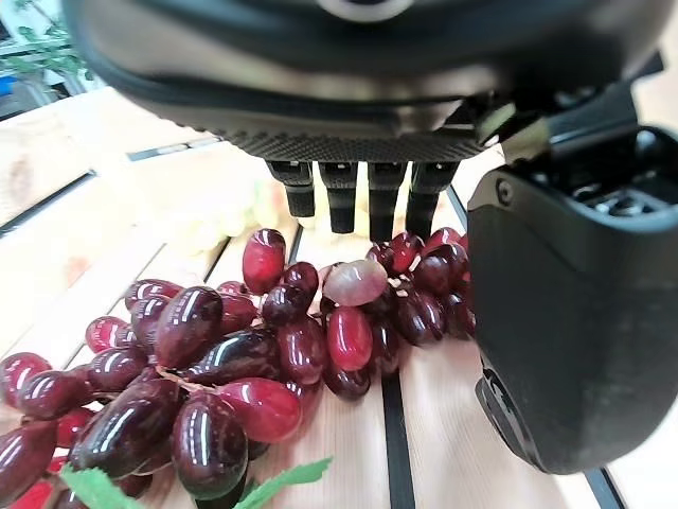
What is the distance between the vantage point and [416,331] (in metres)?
0.15

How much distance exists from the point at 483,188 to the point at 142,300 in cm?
13.9

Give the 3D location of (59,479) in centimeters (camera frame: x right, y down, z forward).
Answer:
(-10.8, 7.8, 11.4)

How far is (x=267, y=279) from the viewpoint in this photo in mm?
161

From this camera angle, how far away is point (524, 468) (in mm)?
100

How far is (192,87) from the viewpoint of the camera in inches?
1.94

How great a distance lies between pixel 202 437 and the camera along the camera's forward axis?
89 millimetres

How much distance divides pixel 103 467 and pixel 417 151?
11.7cm

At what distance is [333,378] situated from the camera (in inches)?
5.28

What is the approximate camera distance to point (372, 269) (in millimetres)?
142

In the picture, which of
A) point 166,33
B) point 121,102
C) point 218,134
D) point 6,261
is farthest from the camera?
point 121,102

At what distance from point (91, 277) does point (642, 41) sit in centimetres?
35.6

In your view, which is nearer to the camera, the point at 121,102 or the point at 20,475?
the point at 20,475

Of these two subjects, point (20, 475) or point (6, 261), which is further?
point (6, 261)

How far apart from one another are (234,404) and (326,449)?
0.04 meters

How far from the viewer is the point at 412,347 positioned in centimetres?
14.9

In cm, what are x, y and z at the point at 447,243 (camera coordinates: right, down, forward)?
(4.7, -1.1, 16.6)

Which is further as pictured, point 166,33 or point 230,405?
point 230,405

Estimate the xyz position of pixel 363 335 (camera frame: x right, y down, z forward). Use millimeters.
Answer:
(3, 30, 134)

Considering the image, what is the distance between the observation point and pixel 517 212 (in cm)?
5.9

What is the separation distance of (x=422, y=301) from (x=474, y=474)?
0.07 m

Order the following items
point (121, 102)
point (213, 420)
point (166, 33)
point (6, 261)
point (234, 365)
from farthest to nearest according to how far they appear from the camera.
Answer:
point (121, 102), point (6, 261), point (234, 365), point (213, 420), point (166, 33)

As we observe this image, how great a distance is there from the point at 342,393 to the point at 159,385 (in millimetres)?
66
